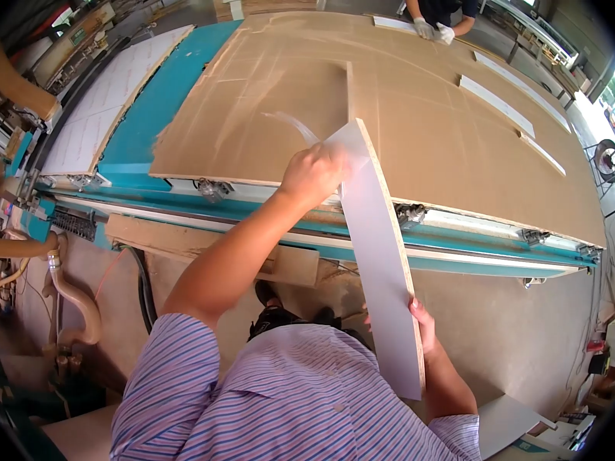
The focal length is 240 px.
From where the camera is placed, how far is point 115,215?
3.540 feet

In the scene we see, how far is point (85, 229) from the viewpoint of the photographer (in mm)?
1327

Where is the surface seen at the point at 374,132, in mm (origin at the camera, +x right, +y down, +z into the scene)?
(206, -297, 652)

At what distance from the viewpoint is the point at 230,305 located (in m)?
0.293

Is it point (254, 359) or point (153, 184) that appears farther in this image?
point (153, 184)

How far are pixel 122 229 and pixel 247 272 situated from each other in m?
1.211

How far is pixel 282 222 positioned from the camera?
0.355 metres

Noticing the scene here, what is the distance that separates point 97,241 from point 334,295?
174.1 cm

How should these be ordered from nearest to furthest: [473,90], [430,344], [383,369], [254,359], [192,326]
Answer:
1. [192,326]
2. [254,359]
3. [430,344]
4. [383,369]
5. [473,90]

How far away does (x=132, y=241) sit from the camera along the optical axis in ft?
3.271

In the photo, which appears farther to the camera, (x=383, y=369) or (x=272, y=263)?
(x=272, y=263)

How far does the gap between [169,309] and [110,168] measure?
2.964ft

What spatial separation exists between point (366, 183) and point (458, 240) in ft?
1.965

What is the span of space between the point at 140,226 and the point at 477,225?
1575 millimetres

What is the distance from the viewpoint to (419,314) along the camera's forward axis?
0.304 metres

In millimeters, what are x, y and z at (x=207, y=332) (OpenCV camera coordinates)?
(-124, 128, 255)

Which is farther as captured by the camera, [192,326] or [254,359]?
[254,359]

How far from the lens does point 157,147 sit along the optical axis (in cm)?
70.7

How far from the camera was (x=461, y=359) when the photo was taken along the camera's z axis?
1.346 metres

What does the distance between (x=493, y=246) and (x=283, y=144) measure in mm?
881

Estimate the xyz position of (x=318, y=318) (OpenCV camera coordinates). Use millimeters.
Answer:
(66, 519, 1331)

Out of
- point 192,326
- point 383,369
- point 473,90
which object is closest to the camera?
point 192,326

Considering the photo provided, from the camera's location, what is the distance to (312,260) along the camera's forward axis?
101.7 centimetres
